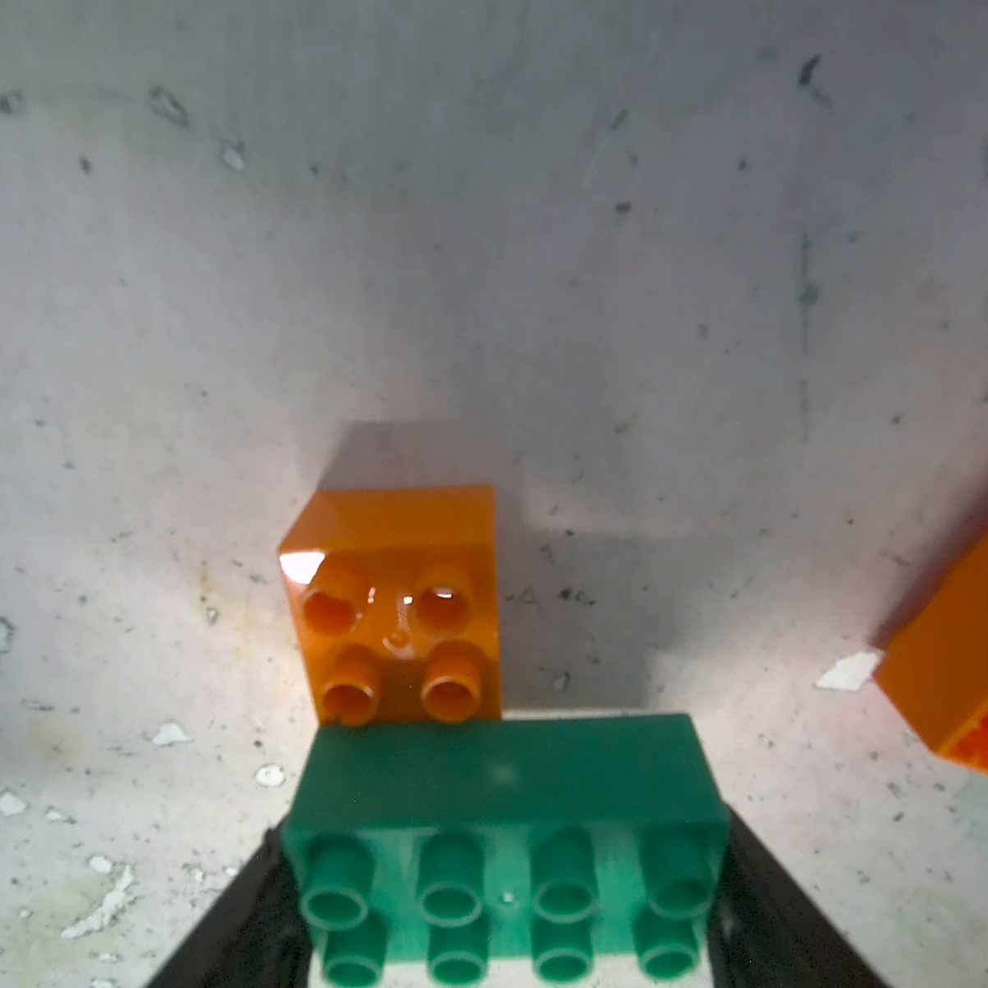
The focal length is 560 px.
**Straight-line distance, gripper fingertips to the green brick at (x=510, y=794) in centimeters? Round it.**
2 cm

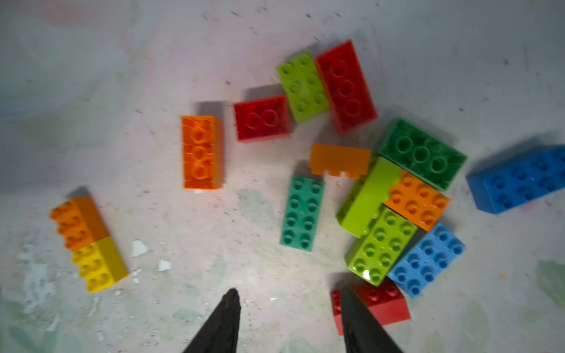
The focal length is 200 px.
**Straight-line distance, gripper fingertips to the single orange brick at (x=202, y=152) in centimeters? Round it.**
16 cm

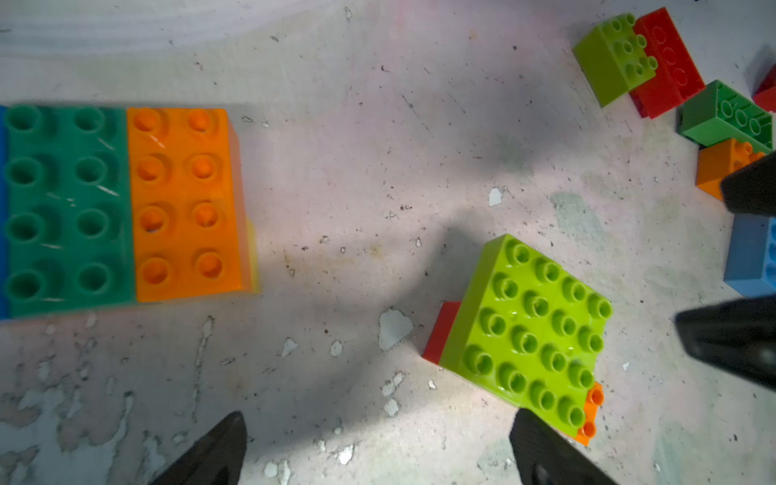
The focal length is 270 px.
**Straight-line distance, gripper fingertips to the green-orange block at (x=121, y=205) in centimeters? Round it.**
11 cm

